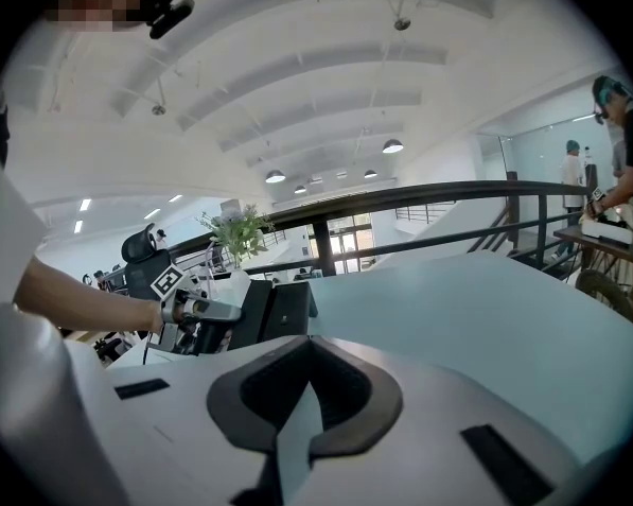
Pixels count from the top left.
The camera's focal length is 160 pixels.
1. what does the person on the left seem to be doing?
using a hand-held gripper device
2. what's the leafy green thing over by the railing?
a plant
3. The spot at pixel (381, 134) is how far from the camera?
4.41 metres
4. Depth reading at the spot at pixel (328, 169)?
6.12 metres
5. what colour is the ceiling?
white
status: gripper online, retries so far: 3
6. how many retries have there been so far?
there have been 3 retries so far.
